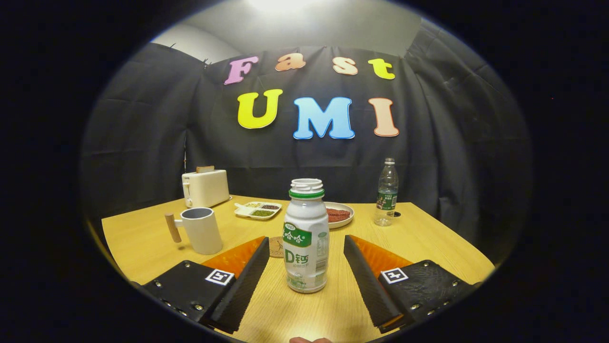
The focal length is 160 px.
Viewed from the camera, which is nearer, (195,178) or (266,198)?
(195,178)

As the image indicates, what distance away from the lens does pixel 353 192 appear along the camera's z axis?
2.771ft

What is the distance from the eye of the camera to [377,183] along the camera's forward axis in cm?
82.1

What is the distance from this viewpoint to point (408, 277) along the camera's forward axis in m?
0.056

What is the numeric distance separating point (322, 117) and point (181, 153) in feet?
3.612

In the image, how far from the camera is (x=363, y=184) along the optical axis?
2.735ft

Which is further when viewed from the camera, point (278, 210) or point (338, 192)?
point (338, 192)

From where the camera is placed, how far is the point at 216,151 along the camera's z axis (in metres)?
0.923

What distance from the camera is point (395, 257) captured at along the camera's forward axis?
9.2cm

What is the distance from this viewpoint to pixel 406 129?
2.473 feet

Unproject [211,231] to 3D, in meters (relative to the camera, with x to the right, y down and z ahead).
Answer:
(-0.196, 0.126, 0.255)

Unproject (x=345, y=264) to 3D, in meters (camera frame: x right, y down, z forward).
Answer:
(0.070, 0.189, 0.247)

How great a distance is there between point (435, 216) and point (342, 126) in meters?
0.817

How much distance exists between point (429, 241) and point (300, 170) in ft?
2.401

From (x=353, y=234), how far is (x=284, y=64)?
4.154ft

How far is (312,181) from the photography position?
0.173 metres

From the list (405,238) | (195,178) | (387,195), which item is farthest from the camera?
(195,178)

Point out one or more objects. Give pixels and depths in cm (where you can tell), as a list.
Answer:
- small white bottle (306, 236): 15.2 cm
- round wooden coaster (275, 247): 31.5 cm
- cream cup (202, 229): 23.8 cm
- plate (338, 215): 50.2 cm
- clear water bottle (387, 192)
- wooden table (428, 242): 27.0 cm
